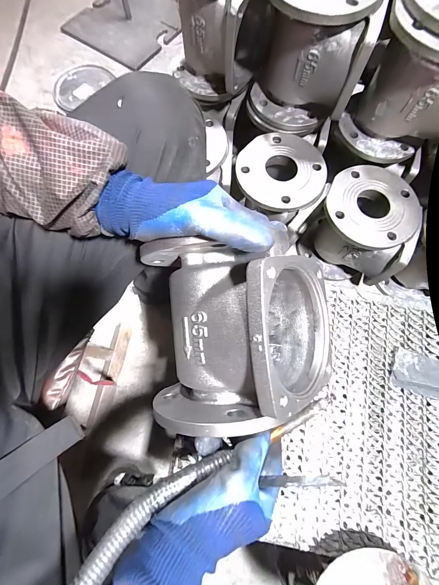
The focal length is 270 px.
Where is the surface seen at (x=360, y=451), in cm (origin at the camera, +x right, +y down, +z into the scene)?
(21.2, 24.0, 41.2)

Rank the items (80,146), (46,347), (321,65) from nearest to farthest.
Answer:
1. (80,146)
2. (46,347)
3. (321,65)

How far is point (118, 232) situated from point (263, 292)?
5.86 inches

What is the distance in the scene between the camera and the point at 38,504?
0.860 ft

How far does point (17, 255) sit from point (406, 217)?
0.620 m

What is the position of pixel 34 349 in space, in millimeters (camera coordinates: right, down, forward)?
(-215, 67, 319)

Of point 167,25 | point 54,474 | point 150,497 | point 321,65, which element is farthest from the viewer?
point 167,25

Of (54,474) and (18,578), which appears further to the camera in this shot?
(54,474)

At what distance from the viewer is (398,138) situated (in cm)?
53.7

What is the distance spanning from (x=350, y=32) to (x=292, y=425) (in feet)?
1.862

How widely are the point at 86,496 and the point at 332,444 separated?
464 millimetres

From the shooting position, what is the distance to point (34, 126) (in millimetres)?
219

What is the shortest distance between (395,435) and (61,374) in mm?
512

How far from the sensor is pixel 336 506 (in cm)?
39.2

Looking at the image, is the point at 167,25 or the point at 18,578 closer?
the point at 18,578

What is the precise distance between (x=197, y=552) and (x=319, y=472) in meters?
0.268

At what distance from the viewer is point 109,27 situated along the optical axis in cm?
93.4

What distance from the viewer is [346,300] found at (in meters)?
0.474

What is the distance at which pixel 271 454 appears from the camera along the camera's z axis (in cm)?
27.9

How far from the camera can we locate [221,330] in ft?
0.874

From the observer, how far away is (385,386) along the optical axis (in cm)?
43.9

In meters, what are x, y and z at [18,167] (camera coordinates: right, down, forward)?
(-0.170, -0.106, 0.232)

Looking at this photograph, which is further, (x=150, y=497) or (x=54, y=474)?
(x=54, y=474)
